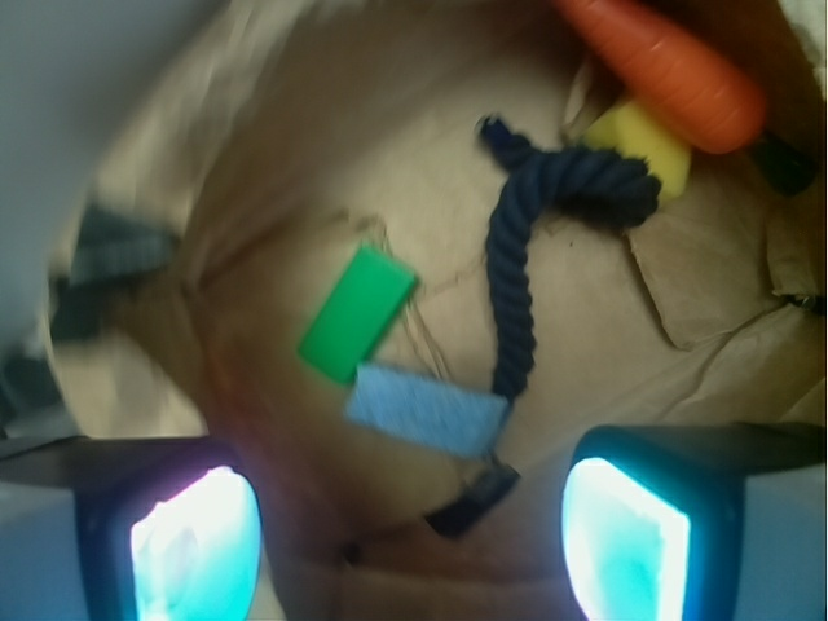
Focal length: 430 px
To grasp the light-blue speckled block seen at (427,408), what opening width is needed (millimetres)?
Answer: 27 mm
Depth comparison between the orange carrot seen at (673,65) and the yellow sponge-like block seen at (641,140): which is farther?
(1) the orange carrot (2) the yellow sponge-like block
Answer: 2
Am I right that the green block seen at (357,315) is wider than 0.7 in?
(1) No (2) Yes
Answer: 2
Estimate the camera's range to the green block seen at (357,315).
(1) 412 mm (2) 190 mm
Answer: 2
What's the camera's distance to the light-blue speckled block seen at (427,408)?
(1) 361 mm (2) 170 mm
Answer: 2
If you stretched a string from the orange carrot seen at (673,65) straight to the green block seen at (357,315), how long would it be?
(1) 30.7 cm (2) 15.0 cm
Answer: 2
